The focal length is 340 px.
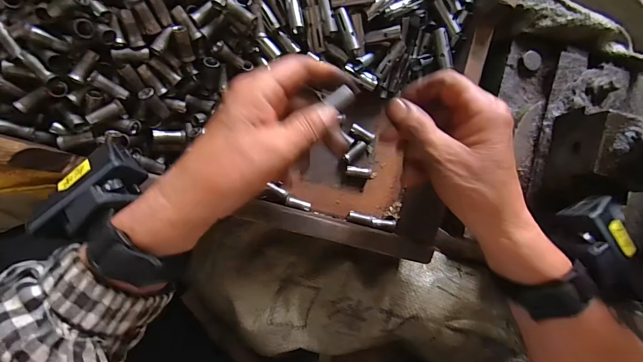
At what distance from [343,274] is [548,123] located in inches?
9.62

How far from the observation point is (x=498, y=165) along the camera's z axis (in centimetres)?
22.0

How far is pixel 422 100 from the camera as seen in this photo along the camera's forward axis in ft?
0.840

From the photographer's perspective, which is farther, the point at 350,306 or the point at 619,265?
the point at 350,306

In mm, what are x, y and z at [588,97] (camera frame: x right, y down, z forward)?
(246, -77, 315)

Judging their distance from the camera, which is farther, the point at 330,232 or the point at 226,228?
the point at 226,228

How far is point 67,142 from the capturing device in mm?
246

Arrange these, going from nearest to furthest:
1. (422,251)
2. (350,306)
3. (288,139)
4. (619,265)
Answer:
1. (288,139)
2. (619,265)
3. (422,251)
4. (350,306)

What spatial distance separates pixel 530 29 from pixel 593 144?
13.4cm

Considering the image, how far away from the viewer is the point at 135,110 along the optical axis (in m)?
0.270

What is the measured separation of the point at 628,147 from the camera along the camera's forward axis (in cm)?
25.5

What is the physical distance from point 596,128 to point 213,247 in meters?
0.339

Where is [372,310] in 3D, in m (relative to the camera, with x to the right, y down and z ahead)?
(0.052, 0.132, 0.349)

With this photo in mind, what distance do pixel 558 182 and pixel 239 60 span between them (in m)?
0.292

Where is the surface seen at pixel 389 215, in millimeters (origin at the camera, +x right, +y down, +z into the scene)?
(70, 36, 351)

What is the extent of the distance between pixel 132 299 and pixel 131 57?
171mm

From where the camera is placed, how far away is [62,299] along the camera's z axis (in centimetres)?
19.2

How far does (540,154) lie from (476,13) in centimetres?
14.4

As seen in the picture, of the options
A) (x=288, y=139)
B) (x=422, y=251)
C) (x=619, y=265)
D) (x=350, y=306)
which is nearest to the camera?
(x=288, y=139)

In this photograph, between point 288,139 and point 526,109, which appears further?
point 526,109

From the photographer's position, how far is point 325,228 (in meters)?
0.289

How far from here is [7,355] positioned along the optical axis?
0.180 meters

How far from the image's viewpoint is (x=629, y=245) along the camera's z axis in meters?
0.230
